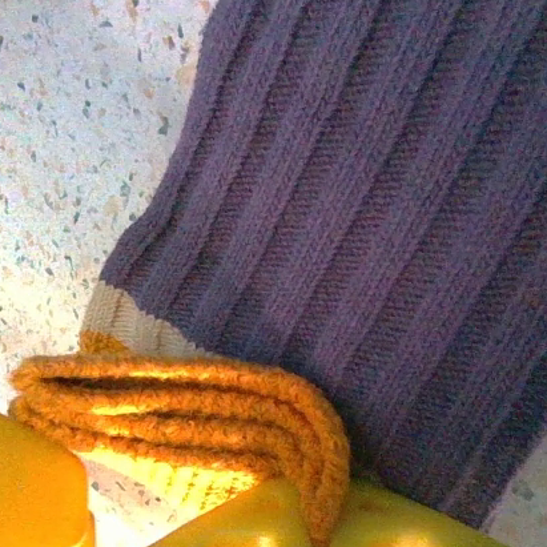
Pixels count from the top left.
What forward distance along the gripper's pointing direction separates the fingertips from the purple ribbed leg seen at (422, 189)? Answer: ~0.5 inches
what's the in-plane offset to the purple ribbed leg seen at (422, 189) from the tool tip's line Answer: right: 0.6 inches / up: 2.1 inches
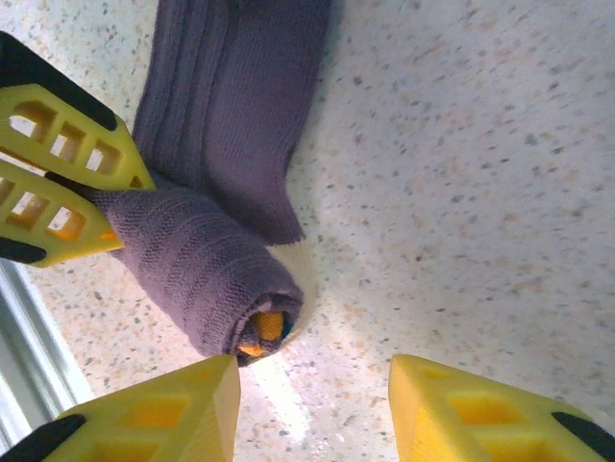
What forward distance along the gripper's pointing direction separates the fingertips from the roll seen at (197, 265)? Answer: ~1.4 inches
what's the in-plane offset to the roll seen at (197, 265) from the tool tip's line Answer: left: 1.5 inches / up: 0.4 inches
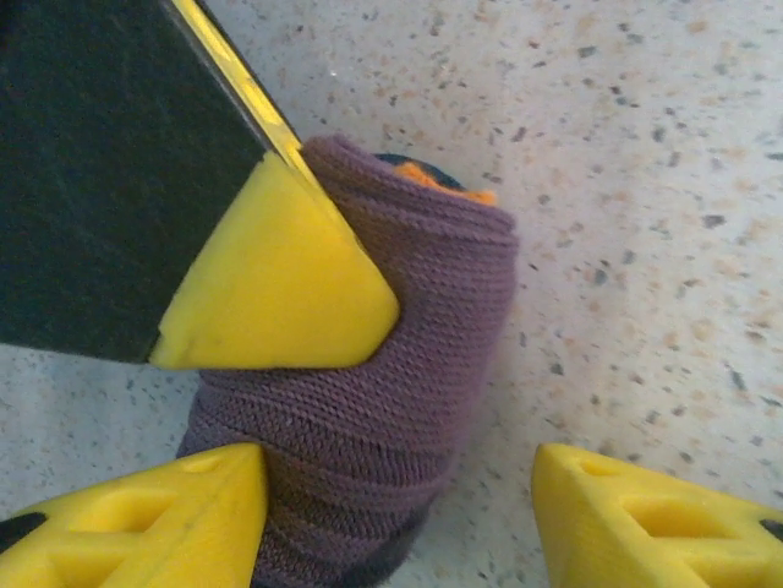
what's the in-plane offset to the rolled sock seen at (379, 404) from the tool tip's line Answer: left: 0.1 inches / up: 0.6 inches
